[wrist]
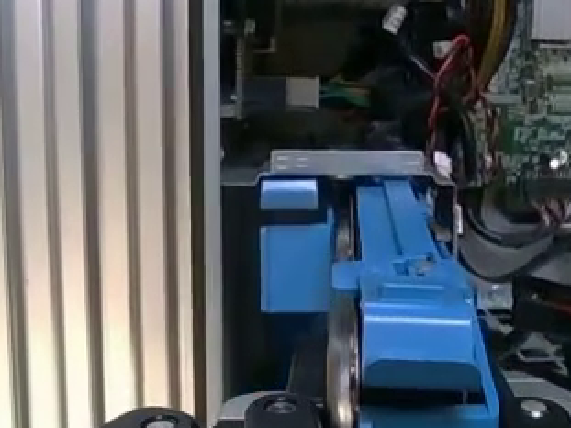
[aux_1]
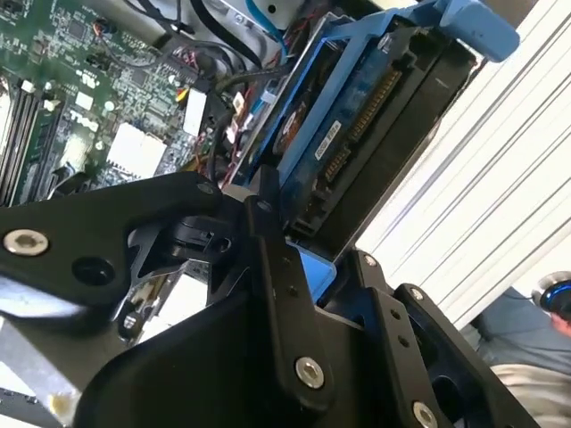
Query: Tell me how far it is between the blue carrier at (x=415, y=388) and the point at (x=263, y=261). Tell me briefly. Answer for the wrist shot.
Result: roughly 10.8 centimetres
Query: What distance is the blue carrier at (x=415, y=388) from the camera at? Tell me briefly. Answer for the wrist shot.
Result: Approximately 11.2 centimetres.
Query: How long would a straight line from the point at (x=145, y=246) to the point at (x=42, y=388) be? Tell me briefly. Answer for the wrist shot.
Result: roughly 9.2 centimetres
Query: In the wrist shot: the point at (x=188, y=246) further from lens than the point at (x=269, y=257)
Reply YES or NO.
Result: YES
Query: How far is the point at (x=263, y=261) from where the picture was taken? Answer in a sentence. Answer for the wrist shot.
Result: I'd estimate 21.5 centimetres.
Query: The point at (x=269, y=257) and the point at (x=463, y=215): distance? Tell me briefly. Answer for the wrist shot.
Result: About 16.4 centimetres.
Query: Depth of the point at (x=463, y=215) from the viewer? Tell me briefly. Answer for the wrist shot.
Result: 35.0 centimetres or so.
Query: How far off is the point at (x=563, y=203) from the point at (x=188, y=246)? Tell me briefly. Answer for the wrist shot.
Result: Looks like 18.7 centimetres.
